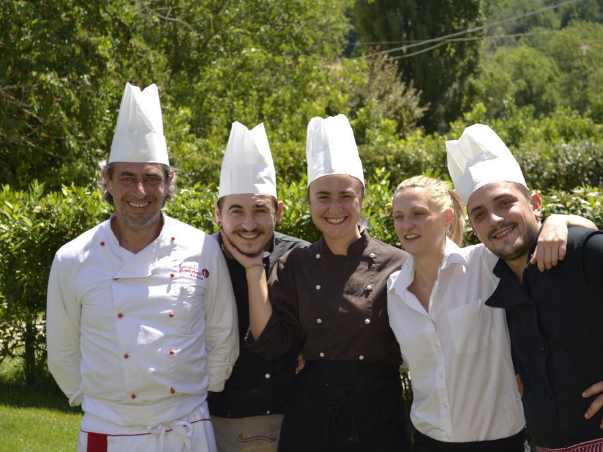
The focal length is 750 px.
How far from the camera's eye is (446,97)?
98.3 feet

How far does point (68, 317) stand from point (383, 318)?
4.29 feet

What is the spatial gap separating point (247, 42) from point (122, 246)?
10.6 meters

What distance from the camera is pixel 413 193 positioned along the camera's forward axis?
3045 mm

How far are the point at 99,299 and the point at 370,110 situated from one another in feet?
45.6

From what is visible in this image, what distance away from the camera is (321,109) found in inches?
525

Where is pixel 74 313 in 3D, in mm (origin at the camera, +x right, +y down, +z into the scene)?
(-944, 365, 3111)

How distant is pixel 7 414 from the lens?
231 inches

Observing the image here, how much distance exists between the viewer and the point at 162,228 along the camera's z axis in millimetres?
3280

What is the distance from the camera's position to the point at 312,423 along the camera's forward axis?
122 inches

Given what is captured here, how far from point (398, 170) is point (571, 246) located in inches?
399

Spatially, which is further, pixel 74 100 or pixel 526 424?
pixel 74 100

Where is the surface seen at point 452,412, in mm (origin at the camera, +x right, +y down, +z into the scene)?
(575, 708, 2831)

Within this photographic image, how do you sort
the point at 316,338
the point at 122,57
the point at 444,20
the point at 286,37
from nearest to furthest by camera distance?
1. the point at 316,338
2. the point at 122,57
3. the point at 286,37
4. the point at 444,20

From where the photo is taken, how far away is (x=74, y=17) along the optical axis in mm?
9609

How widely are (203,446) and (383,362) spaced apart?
2.69ft

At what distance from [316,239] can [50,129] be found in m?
4.88

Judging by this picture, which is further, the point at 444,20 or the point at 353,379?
the point at 444,20

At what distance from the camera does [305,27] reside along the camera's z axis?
1505 centimetres

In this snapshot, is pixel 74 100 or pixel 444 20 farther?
pixel 444 20

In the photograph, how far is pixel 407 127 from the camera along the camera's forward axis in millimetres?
21769

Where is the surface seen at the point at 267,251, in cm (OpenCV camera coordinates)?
(-16, 12, 352)

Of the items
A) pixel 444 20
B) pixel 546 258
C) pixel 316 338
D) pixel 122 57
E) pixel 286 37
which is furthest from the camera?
pixel 444 20
